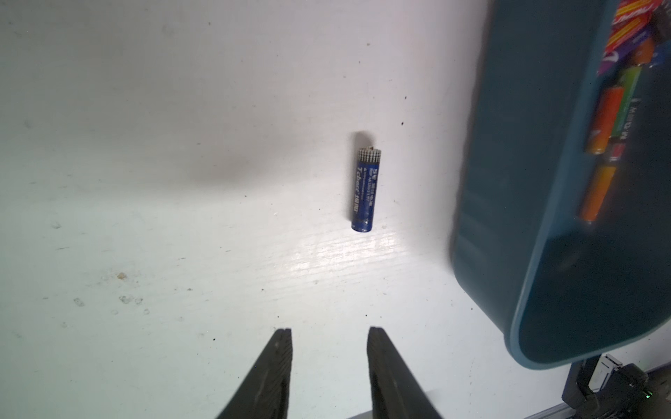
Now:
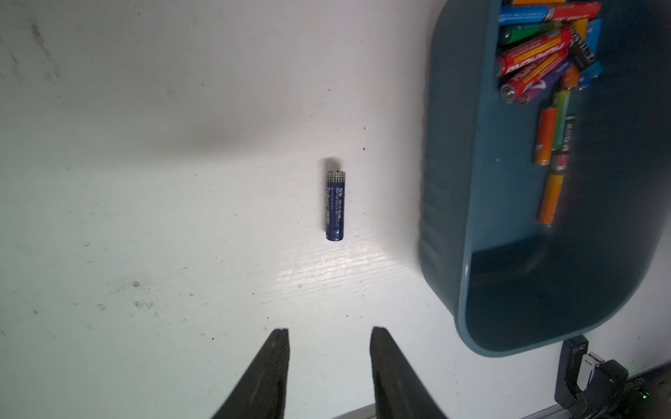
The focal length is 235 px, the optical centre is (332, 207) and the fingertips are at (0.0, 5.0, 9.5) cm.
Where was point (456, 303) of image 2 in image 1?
[510, 314]
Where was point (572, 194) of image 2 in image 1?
[620, 189]
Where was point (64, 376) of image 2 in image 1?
[34, 380]
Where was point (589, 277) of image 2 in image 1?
[635, 281]
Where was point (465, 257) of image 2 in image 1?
[531, 263]
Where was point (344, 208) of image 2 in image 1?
[376, 193]
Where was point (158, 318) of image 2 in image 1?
[149, 316]
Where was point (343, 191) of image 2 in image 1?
[377, 173]
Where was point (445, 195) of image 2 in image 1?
[503, 183]
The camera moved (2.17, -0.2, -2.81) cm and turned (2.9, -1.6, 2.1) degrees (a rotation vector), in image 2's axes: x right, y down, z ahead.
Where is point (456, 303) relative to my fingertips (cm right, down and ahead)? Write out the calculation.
In image 1: (510, 314)
Lens distortion: small
With the camera's turn undone = (510, 314) rotated by (-2.9, 1.6, -2.1) degrees = (529, 324)
Disparity in x = 529 − 456 = 73 px
Pixels from centre = 529 − 332 = 197 px
Depth = (focal length × move right − pixels from centre × move ahead) / disparity = (235 × 2.17 − 197 × (-2.81)) / 73 = (509.95 − (-553.57)) / 73 = 1063.52 / 73 = 14.6 cm
Right of the camera ≈ 7.7 cm
Down from the camera ≈ 5.6 cm
From the fingertips = (right, down, depth) − fingertips = (7.7, 5.6, 14.6) − (0.0, 5.0, 9.5) = (7.7, 0.6, 5.1) cm
Between the fingers? no
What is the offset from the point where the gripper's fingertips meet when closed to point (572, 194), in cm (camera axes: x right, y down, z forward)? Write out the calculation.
In image 1: (620, 189)
Lens distortion: small
With the camera's turn undone = (620, 189) rotated by (-2.9, 1.6, -2.1) degrees = (635, 190)
Disparity in x = 635 − 572 = 63 px
Pixels from centre = 635 − 332 = 303 px
Depth = (focal length × move right − pixels from centre × move ahead) / disparity = (235 × 2.17 − 303 × (-2.81)) / 63 = (509.95 − (-851.43)) / 63 = 1361.38 / 63 = 21.6 cm
Right of the camera = (x − centre x) × depth / focal length = (572 − 332) × 21.6 / 235 = 22.1 cm
Down from the camera = (y − centre y) × depth / focal length = (194 − 207) × 21.6 / 235 = -1.2 cm
From the fingertips = (right, down, depth) − fingertips = (22.1, -1.2, 21.6) − (0.0, 5.0, 9.5) = (22.1, -6.2, 12.1) cm
Between the fingers? no
